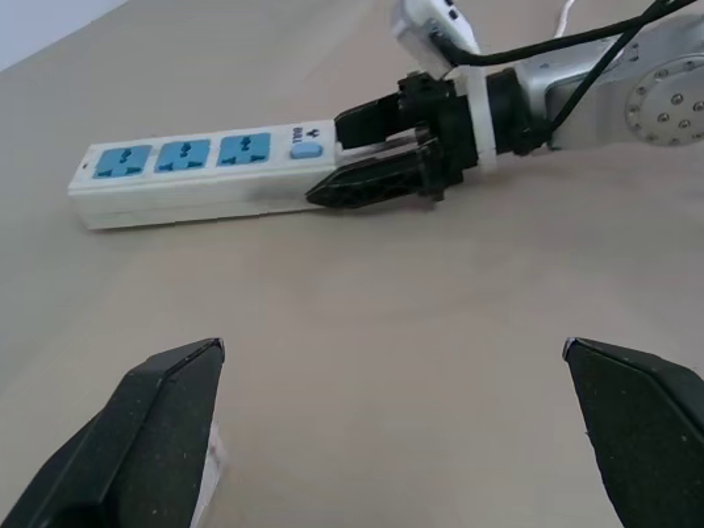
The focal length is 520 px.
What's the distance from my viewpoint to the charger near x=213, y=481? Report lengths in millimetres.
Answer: 222 mm
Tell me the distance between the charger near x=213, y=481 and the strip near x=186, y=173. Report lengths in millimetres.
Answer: 200 mm
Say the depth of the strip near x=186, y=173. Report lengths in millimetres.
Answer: 330 mm
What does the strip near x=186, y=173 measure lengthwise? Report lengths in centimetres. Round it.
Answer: 18 cm
